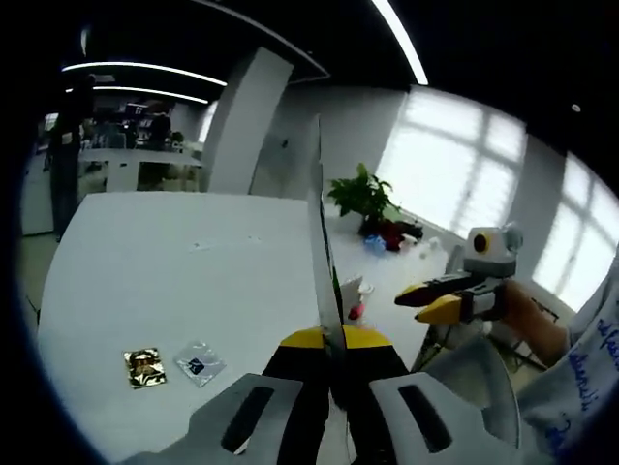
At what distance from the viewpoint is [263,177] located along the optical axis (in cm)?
336.8

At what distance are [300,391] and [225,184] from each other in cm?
291.5

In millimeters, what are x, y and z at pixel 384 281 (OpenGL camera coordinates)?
(259, -171, -670)

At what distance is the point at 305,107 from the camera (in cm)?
289.3

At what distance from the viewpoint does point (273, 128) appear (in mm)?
3225

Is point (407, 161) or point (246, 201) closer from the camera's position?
point (246, 201)

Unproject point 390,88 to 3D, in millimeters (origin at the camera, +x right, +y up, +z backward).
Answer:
(1066, 2021, -2174)

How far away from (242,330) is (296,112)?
3412mm

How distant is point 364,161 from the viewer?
247.9 centimetres

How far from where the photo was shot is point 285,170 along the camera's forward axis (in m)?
3.12

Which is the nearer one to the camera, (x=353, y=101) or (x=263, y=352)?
(x=263, y=352)

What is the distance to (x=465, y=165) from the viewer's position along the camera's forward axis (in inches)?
70.60

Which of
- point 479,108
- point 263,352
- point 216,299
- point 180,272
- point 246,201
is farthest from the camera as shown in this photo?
point 479,108

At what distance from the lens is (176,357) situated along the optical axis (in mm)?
211

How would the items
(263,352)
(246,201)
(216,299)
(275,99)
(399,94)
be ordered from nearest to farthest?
(263,352), (216,299), (246,201), (399,94), (275,99)

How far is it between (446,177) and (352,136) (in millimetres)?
1345

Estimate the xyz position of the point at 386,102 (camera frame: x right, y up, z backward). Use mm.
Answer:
(988, 1788, -2242)

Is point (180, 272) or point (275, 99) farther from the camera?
point (275, 99)

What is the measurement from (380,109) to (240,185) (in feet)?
7.31

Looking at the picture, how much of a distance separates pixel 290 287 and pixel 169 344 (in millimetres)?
314

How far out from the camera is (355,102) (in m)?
2.46

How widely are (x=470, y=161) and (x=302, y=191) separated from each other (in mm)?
2329

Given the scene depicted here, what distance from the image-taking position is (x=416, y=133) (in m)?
2.11
